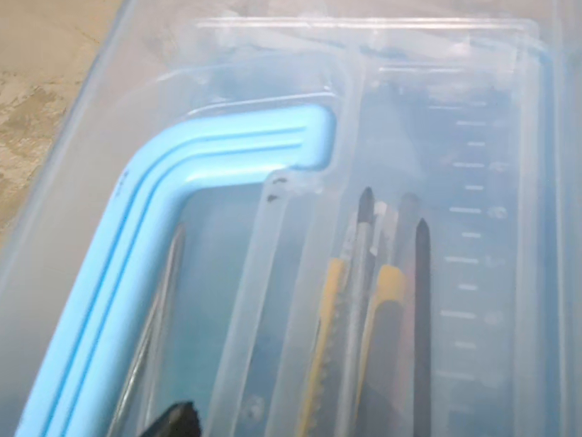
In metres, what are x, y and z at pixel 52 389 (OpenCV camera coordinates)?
(-0.048, 0.033, 0.120)

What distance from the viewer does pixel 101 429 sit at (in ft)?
0.393

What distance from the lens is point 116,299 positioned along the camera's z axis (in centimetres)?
12.8

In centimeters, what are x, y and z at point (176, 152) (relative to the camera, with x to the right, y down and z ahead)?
(-2.9, -1.7, 13.8)

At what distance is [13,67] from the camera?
0.371 meters

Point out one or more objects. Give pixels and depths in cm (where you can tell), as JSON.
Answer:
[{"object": "yellow-and-black knife", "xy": [325, 357]}, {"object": "handle", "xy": [137, 262], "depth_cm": 13.1}, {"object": "case", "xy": [573, 262]}, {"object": "dark screwdriver", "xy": [421, 335]}]

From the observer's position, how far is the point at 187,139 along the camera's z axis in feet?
0.453

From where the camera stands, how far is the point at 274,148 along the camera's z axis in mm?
136

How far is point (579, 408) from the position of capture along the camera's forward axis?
0.087 meters

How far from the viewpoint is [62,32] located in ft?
1.213

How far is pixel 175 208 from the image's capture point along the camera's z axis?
137 millimetres
